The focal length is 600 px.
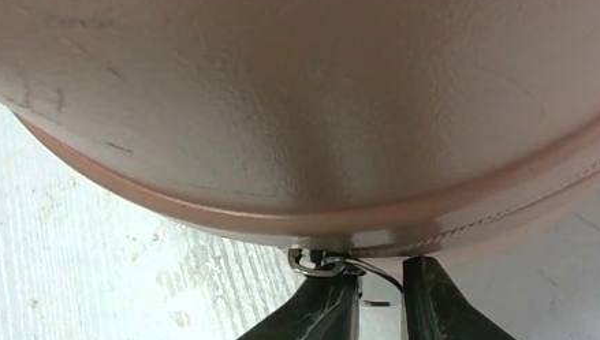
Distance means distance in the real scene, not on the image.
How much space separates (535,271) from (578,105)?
14.6 cm

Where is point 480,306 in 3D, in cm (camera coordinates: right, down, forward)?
(6.6, 5.0, 20.9)

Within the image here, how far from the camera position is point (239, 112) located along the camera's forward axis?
2.82 inches

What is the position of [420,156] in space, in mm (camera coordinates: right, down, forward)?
(17, -2, 81)

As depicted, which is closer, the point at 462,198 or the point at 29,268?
the point at 462,198

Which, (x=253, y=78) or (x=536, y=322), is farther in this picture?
(x=536, y=322)

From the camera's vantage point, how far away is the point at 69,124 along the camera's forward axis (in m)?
0.085

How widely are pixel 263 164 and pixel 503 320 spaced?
6.10 inches

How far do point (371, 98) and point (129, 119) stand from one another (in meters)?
0.030

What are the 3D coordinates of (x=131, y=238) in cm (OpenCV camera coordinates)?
(-7.0, 2.9, 26.5)

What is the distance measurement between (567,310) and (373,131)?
0.161 metres

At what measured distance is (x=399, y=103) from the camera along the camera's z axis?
2.74 inches

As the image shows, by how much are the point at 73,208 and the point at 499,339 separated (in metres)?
0.232

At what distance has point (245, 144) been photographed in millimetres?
78

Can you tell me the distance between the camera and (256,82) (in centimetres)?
6.6

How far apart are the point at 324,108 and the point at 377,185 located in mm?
21

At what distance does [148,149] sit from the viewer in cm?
8.6

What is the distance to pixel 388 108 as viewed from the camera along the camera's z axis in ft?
0.231

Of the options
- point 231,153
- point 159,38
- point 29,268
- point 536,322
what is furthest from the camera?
point 29,268

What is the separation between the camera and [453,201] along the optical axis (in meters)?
0.091

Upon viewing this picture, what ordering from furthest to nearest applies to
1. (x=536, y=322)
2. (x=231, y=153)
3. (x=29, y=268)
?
(x=29, y=268) → (x=536, y=322) → (x=231, y=153)

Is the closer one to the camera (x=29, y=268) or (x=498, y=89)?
(x=498, y=89)

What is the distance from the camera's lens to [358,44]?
0.061 metres
